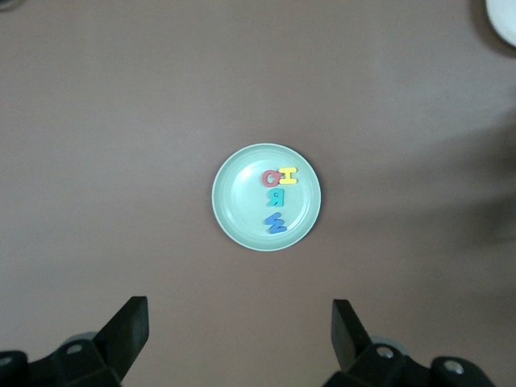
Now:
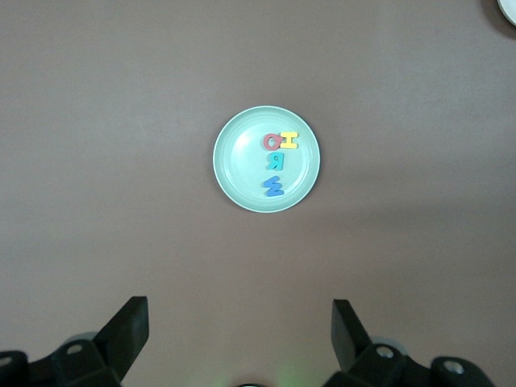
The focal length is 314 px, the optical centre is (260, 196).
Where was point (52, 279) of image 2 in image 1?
[59, 327]
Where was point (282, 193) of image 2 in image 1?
[285, 229]
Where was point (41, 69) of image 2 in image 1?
[42, 122]
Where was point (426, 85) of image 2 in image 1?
[426, 111]
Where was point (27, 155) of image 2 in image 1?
[31, 205]
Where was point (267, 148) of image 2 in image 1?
[266, 185]
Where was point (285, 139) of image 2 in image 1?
[283, 174]
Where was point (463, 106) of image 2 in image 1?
[466, 128]
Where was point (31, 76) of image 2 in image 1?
[34, 130]
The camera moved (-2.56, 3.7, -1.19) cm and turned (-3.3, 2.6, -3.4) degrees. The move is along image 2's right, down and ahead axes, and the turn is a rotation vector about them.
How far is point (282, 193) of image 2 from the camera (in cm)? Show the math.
Match in image 1: (285, 229)
Lens distortion: small
With the camera's turn undone = (285, 229) rotated by (3.3, -2.6, 3.4) degrees = (269, 212)
Disparity in y = 212 - 193 = 19 px
Pixels from centre = 212 - 196 = 16 px
Depth = (focal length * move down - pixels from centre * move ahead) / disparity = (314 * 3.7 - 16 * (-1.19)) / 19 = (1161.8 - (-19.04)) / 19 = 1180.84 / 19 = 62.1 cm
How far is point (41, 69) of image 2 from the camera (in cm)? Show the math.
Match in image 1: (42, 122)
Lens distortion: small
With the camera's turn undone = (42, 122) rotated by (3.3, -2.6, 3.4) degrees = (22, 86)
Disparity in x = 22 - 41 = -19 px
Pixels from centre = 22 - 260 = -238 px
Depth = (focal length * move right - pixels from centre * move ahead) / disparity = (314 * (-2.56) - (-238) * (-1.19)) / (-19) = (-803.84 - 283.22) / (-19) = -1087.06 / (-19) = 57.2 cm
